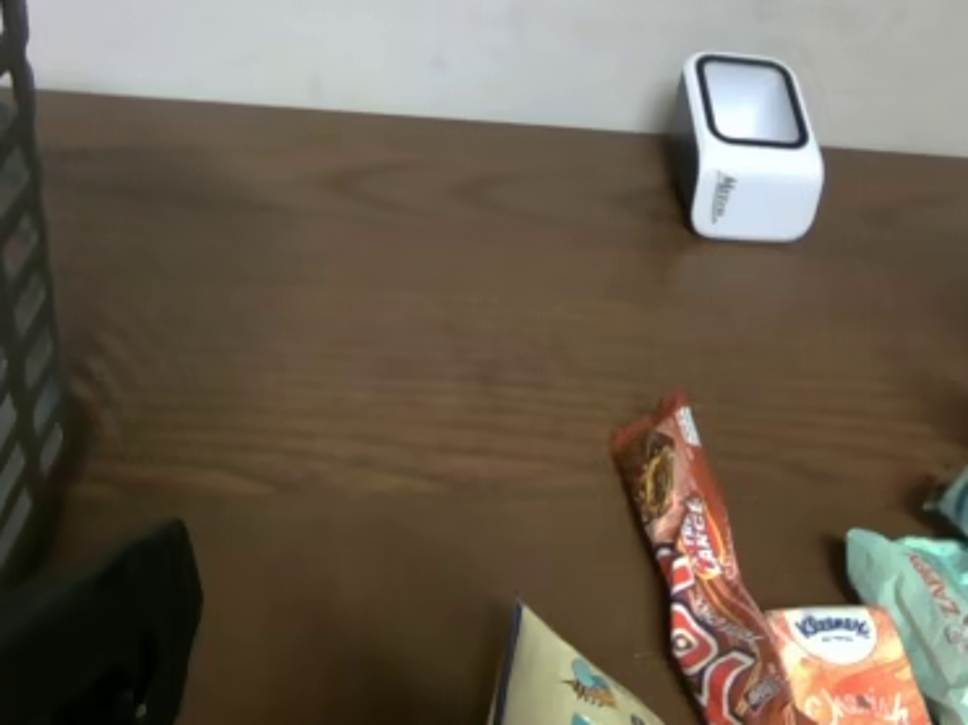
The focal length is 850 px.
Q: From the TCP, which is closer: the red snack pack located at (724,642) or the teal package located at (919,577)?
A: The red snack pack.
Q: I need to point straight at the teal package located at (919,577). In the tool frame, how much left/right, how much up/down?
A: Right 0.129 m, then down 0.188 m.
